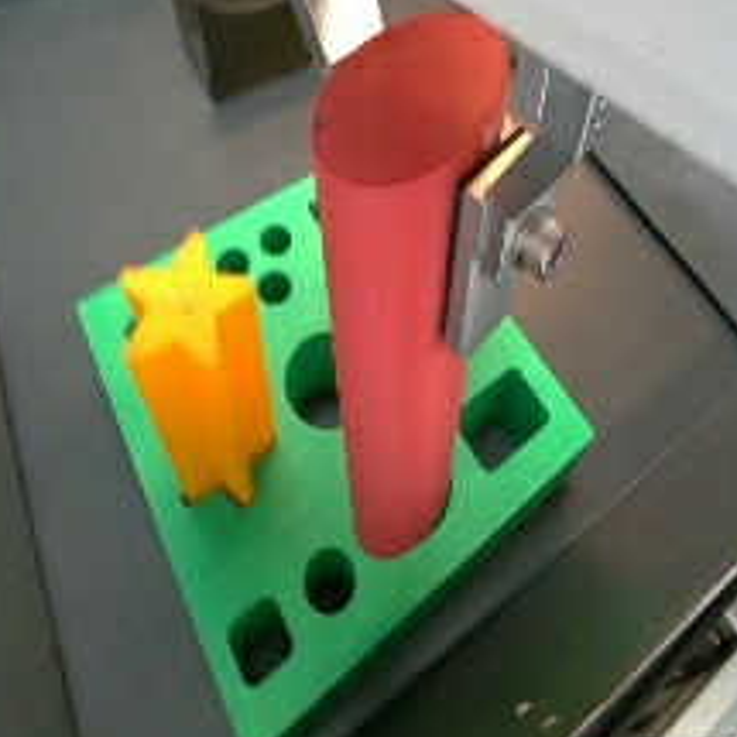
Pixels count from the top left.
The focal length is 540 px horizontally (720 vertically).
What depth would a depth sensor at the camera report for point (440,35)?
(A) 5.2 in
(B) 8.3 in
(A) 5.2 in
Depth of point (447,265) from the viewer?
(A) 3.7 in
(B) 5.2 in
(B) 5.2 in
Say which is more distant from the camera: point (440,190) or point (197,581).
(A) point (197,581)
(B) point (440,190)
(A) point (197,581)
